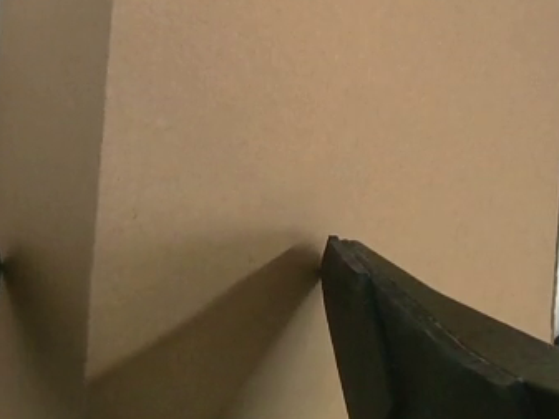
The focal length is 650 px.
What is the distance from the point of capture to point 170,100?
12.5 centimetres

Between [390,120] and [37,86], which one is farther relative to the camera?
[390,120]

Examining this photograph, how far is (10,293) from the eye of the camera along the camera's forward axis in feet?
0.48

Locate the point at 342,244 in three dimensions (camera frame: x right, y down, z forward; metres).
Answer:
(0.013, 0.007, 0.143)

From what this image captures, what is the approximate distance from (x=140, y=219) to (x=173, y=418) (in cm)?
4.3

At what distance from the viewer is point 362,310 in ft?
0.41

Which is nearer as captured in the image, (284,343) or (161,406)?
(161,406)

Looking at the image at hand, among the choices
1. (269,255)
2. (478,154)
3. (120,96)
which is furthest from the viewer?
(478,154)

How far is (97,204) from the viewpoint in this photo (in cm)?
11.8

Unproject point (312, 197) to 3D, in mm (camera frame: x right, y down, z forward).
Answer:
(7, -3, 155)

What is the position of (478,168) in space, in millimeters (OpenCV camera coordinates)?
(57, -12, 199)

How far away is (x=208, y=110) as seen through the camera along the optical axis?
132mm

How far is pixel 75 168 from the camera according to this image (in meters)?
0.12

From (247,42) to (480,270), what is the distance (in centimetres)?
10.9

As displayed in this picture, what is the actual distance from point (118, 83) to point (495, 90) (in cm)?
12.6

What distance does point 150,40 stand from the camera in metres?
0.12

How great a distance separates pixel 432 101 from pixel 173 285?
93 mm

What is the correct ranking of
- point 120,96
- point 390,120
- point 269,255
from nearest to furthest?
point 120,96 < point 269,255 < point 390,120

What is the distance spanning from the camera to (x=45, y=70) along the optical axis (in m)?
0.14

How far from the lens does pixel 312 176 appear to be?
154mm

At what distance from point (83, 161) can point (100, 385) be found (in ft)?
0.14

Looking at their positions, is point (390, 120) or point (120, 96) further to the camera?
point (390, 120)

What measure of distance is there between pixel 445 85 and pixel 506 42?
33 millimetres
